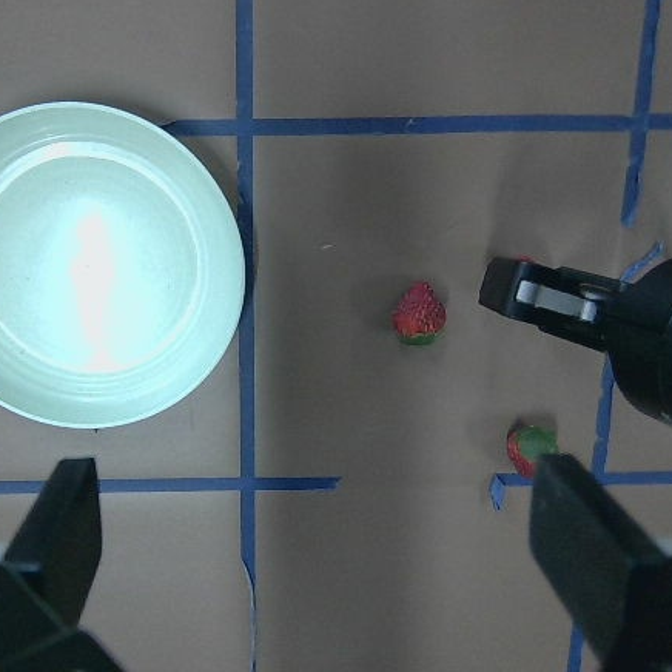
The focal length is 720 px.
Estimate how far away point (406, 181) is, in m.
0.443
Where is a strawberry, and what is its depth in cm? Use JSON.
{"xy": [420, 316], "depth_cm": 43.6}
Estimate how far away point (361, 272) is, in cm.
45.6
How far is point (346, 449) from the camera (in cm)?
48.7
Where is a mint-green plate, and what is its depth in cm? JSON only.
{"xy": [80, 279], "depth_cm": 45.0}
